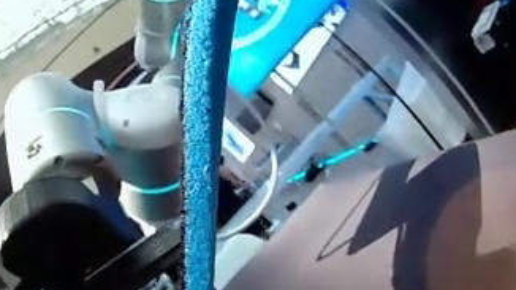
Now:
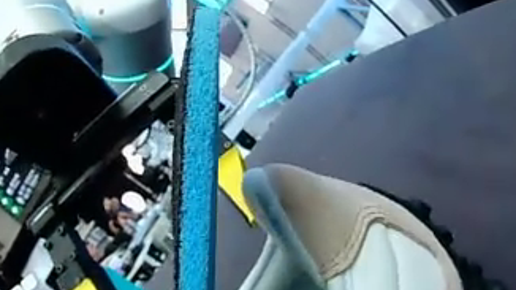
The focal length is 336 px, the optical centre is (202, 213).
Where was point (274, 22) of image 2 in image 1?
[300, 104]
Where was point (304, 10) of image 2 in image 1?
[331, 94]
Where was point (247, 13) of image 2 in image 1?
[274, 93]
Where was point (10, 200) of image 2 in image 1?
hidden
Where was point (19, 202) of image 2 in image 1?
hidden
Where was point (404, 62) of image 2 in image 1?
[419, 186]
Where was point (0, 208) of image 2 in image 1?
hidden
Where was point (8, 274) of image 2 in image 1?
out of view
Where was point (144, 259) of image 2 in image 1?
out of view
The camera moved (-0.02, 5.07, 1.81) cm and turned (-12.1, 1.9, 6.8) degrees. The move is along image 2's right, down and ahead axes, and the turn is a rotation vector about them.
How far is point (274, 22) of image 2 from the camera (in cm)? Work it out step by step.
Match in image 1: (300, 104)
Lens distortion: too large to triangulate
Depth ≈ 405.2 cm
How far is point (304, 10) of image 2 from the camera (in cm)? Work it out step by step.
Match in image 1: (331, 94)
Lens distortion: too large to triangulate
Depth ≈ 345.0 cm
